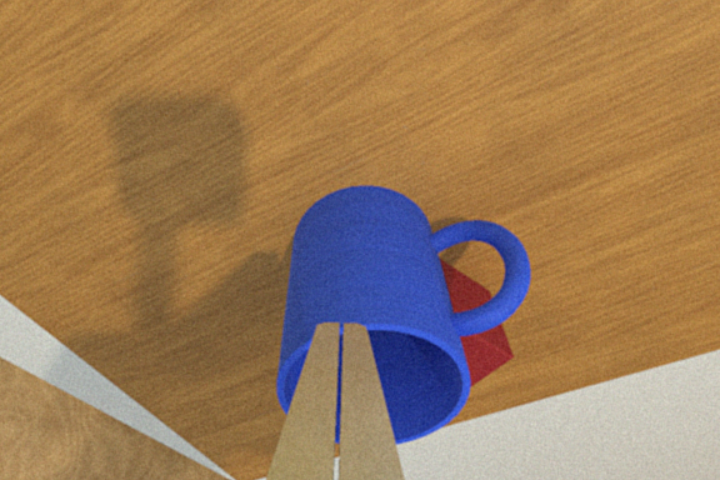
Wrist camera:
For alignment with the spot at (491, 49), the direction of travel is right.
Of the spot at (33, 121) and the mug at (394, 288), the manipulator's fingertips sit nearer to the mug at (394, 288).
